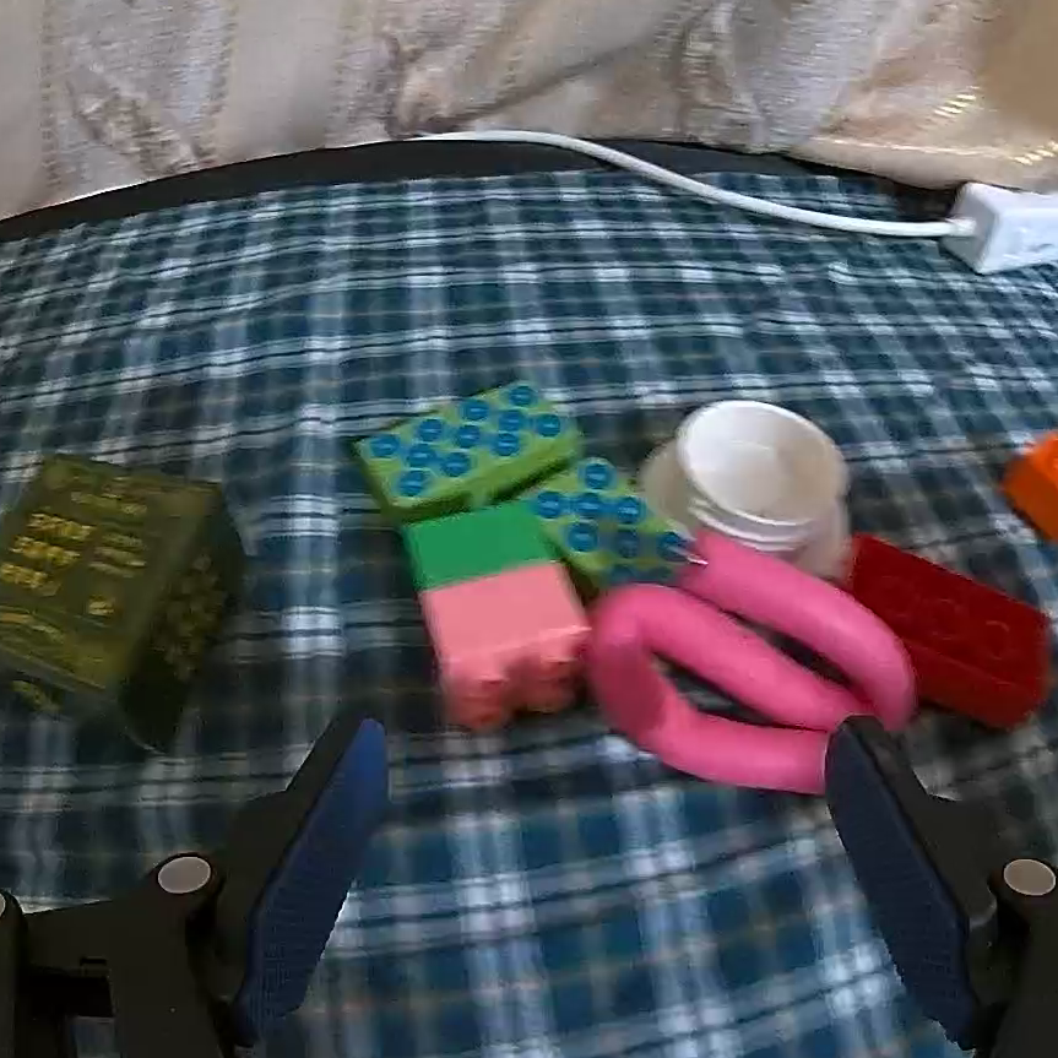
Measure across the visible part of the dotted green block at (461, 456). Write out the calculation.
True span ≈ 6.3 cm
Opposite edges: (371, 489), (569, 417)
Span in the image = √((569 − 371)² + (489 − 417)²) = 211 px
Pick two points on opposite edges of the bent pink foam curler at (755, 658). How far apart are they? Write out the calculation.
True span ≈ 5.1 cm
Opposite edges: (697, 775), (799, 571)
Span in the image = √((799 − 697)² + (775 − 571)²) = 228 px
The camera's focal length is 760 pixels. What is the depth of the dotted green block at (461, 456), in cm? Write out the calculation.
Distance from the camera = focal length × true span / span in the image = 760 × 6.3 / 211 = 22.7 cm
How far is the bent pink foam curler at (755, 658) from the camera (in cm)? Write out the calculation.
Distance from the camera = focal length × true span / span in the image = 760 × 5.1 / 228 = 17.0 cm
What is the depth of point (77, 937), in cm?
6.0
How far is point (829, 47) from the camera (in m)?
0.303
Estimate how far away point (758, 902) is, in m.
0.155
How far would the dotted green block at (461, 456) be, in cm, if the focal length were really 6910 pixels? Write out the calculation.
Distance from the camera = focal length × true span / span in the image = 6910 × 6.3 / 211 = 206.3 cm
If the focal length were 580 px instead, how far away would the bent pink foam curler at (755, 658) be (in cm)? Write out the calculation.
Distance from the camera = focal length × true span / span in the image = 580 × 5.1 / 228 = 13.0 cm
